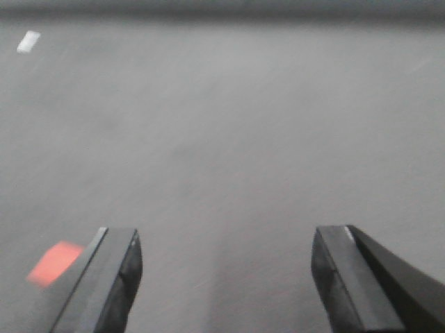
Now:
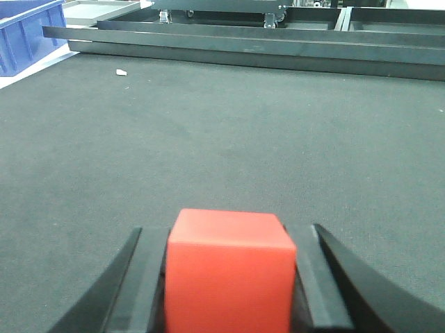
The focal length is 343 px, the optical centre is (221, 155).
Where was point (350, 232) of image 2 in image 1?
hidden
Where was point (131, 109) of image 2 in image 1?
[45, 96]
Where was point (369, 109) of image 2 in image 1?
[340, 71]
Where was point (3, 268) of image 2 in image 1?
out of view
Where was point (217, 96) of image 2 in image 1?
[156, 65]
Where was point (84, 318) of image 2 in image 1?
on the gripper
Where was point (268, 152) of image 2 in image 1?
[229, 145]
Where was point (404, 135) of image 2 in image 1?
[384, 104]
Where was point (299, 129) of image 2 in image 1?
[262, 107]
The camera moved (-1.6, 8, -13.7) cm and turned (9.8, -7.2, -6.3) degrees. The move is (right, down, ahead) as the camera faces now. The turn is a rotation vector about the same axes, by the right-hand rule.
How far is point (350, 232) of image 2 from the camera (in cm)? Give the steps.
In image 1: hidden, so can't triangulate
Estimated depth: about 45.6 cm
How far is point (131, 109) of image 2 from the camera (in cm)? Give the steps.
In image 1: (45, 96)
Lens distortion: small
Corrected for the turn = (45, 96) rotated by (-9.8, 7.2, 6.3) degrees = (103, 141)
Parallax in y = 141 - 109 = 32 px
Pixels from centre = 141 - 155 = -14 px
Depth = (focal length * move down - pixels from centre * move ahead) / parallax = (343 * 8 - (-14) * (-13.7)) / 32 = (2744 - 191.8) / 32 = 2552.2 / 32 = 79.8 cm
